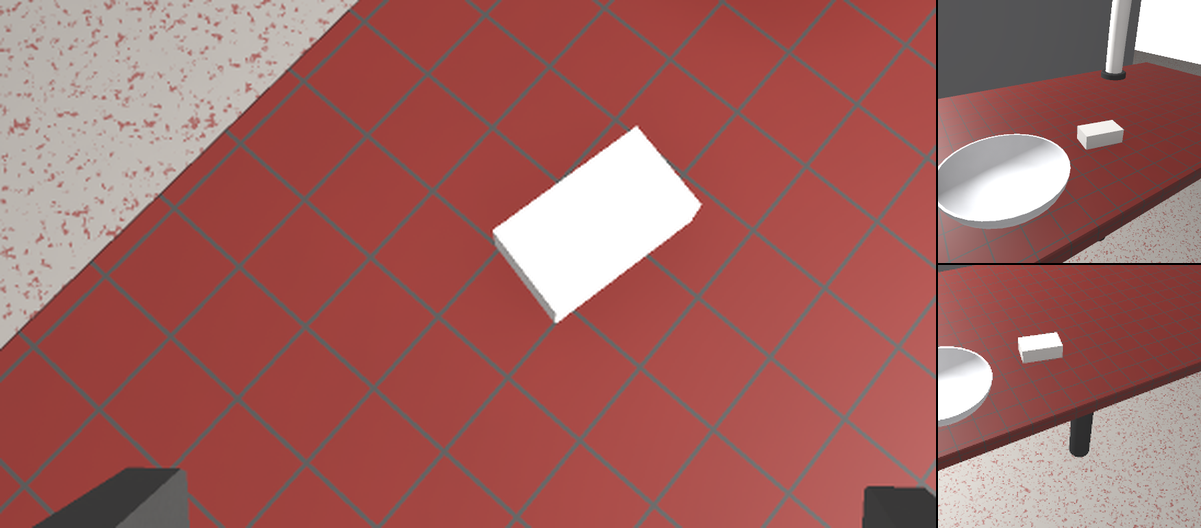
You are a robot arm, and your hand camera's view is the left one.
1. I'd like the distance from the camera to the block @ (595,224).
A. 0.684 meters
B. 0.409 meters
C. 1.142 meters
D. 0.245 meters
B. 0.409 meters
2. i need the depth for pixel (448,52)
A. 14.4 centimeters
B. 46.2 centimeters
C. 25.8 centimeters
B. 46.2 centimeters
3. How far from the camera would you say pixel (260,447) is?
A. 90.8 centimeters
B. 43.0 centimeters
B. 43.0 centimeters
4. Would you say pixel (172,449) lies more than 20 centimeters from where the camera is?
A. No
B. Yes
B. Yes
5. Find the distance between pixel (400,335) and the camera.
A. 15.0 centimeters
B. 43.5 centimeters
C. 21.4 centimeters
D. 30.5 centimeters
B. 43.5 centimeters
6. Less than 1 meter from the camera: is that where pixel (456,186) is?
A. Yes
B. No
A. Yes
